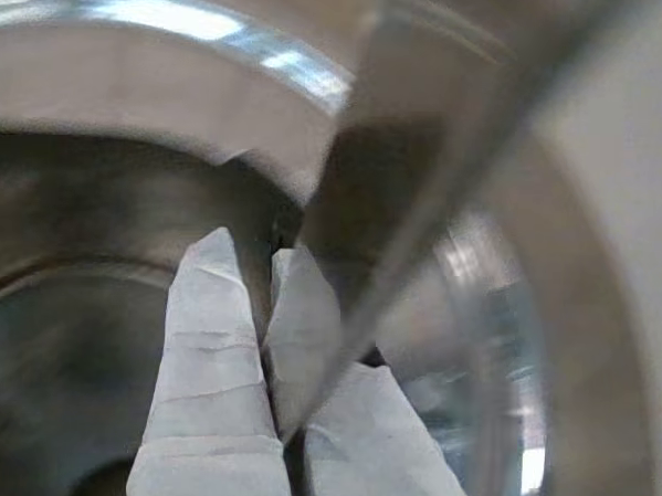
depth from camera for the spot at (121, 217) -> 7.7 inches
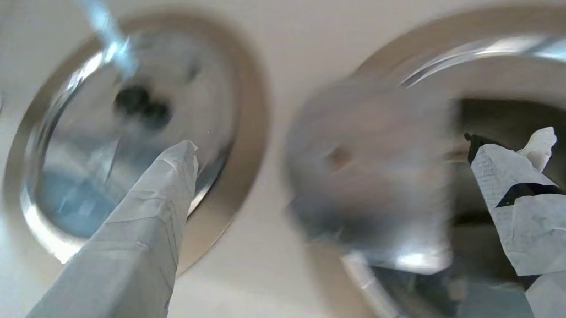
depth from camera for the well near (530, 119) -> 9.4 inches
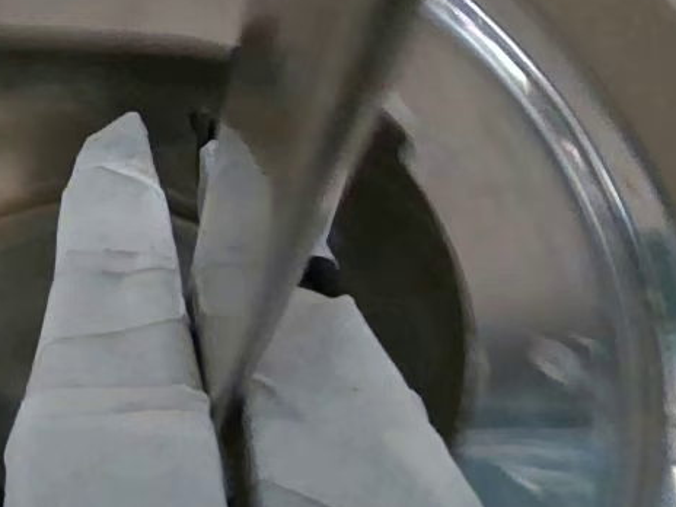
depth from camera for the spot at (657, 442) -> 9.1 inches
